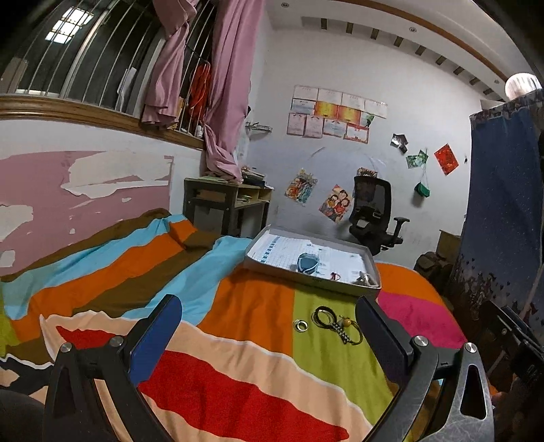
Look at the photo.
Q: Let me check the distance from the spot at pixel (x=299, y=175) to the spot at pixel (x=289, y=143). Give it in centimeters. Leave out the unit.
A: 40
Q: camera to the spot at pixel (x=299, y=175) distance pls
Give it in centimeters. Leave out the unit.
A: 229
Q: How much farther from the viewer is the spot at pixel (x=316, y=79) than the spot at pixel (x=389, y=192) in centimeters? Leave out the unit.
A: 49
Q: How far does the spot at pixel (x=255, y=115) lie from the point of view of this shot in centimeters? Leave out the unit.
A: 224
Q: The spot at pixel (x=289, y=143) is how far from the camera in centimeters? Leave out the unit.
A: 223
